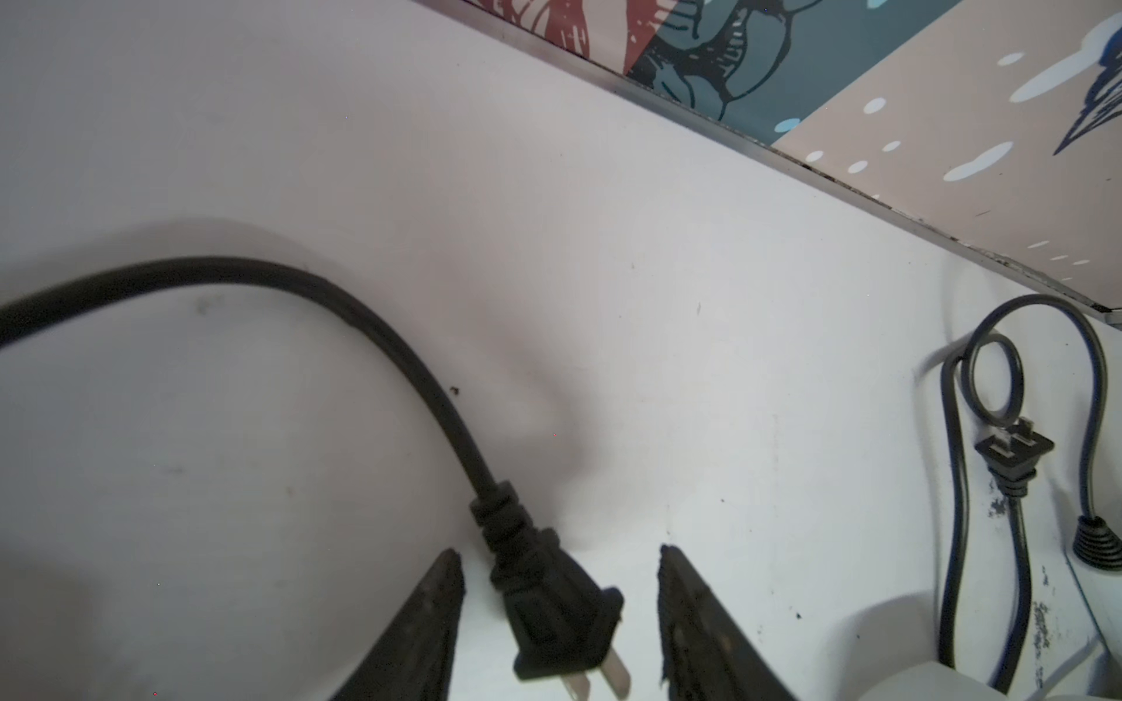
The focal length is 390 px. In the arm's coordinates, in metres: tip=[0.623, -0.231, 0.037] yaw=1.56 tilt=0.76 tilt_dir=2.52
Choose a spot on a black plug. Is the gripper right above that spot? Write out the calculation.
Black plug: at (559, 612)
Going straight down, the gripper lands at: (559, 565)
Error right in the picture ~ -0.004 m
Error up in the picture ~ -0.007 m
Picture right, in the arm's axes = (cos(yaw), sin(yaw)) = (cos(1.56), sin(1.56)) = (0.011, 1.000)
Picture up, in the arm's axes = (-sin(yaw), cos(yaw)) = (-1.000, 0.011)
Move = error right * picture right + error up * picture up = -0.004 * (0.011, 1.000) + (-0.007) * (-1.000, 0.011) = (0.007, -0.004) m
Goal = tip + move = (0.623, -0.231) + (0.007, -0.004) = (0.630, -0.235) m
Length of the move = sqrt(0.007**2 + (-0.004)**2) = 0.008 m
Lined up (within 0.02 m)? 0.008 < 0.02, so yes
